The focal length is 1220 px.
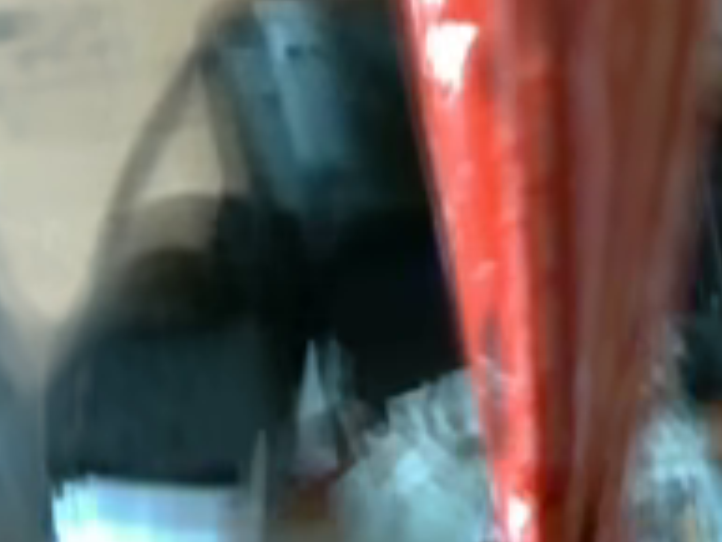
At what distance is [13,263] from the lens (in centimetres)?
107.5

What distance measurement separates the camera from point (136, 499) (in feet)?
1.164

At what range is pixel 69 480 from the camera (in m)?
0.353

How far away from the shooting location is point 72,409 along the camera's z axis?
346mm

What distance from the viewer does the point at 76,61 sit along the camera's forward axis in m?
0.979

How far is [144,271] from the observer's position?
34.8cm

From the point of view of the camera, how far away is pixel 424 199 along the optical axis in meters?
0.335

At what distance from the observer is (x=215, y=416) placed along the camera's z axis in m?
0.348

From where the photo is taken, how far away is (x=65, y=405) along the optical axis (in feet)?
1.140
